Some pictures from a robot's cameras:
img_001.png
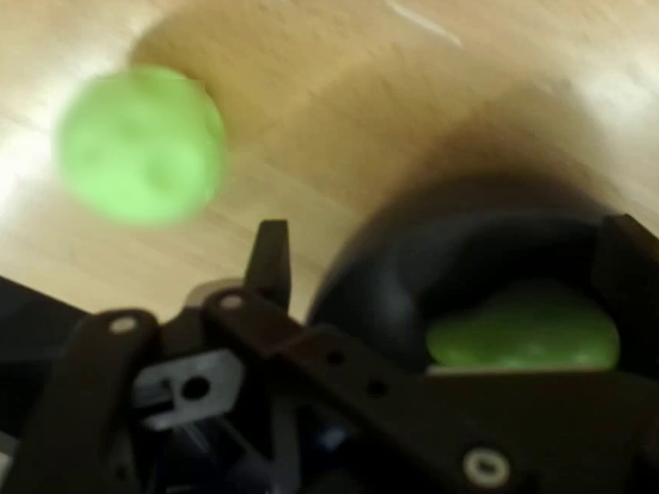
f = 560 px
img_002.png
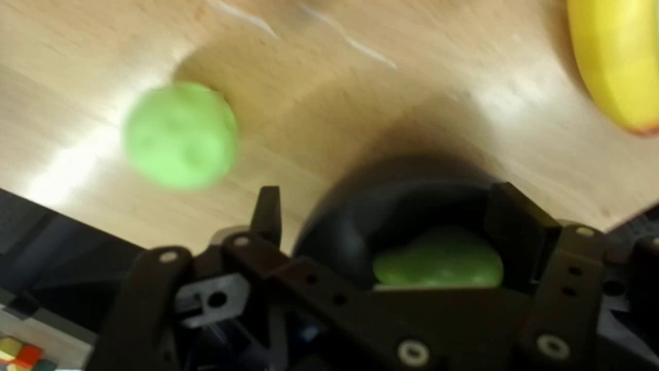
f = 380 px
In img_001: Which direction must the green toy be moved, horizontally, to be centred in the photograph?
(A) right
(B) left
(A)
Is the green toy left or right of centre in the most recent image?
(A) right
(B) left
(B)
